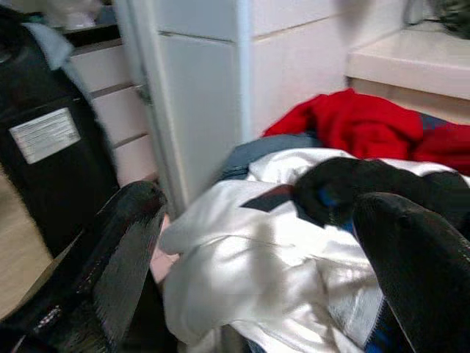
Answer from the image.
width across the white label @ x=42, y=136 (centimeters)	4.7
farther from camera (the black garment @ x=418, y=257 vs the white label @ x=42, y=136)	white label
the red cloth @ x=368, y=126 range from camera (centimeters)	26.8
